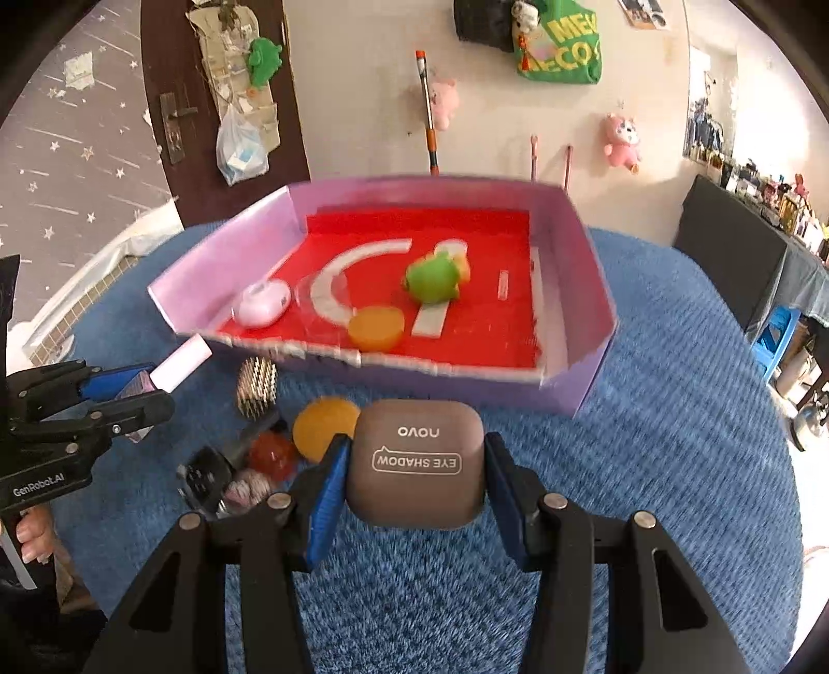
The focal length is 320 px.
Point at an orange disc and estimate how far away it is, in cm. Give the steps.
Location: (376, 327)
Edge pixels: (347, 327), (404, 329)
Size in the image = √((404 − 347)² + (329 − 327)²) = 57 px
Real size ≈ 3.7 cm
Depth = focal length × real size ÷ size in the image = 320 × 3.7 ÷ 57 = 20.8 cm
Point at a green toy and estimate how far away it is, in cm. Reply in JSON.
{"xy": [433, 280], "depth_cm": 21.5}
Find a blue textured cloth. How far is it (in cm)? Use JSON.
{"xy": [674, 363], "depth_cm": 17.7}
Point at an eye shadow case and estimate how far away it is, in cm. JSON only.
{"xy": [417, 462], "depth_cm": 9.1}
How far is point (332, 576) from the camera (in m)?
0.11
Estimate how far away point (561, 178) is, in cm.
105.0
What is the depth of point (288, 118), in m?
1.03
